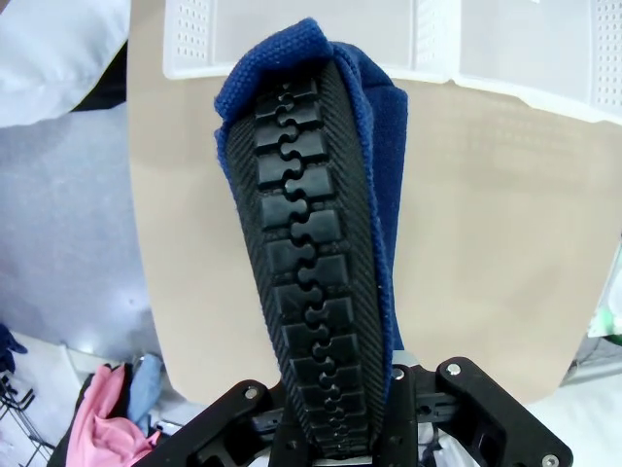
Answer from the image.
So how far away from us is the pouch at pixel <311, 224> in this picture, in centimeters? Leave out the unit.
6

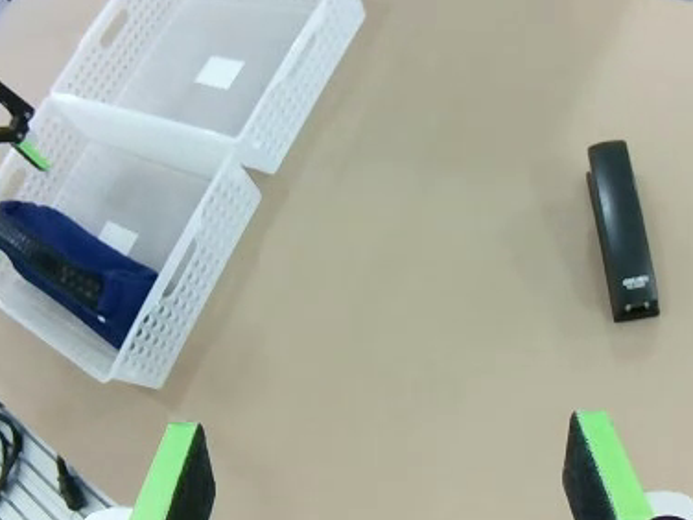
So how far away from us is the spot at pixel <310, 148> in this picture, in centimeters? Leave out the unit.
59

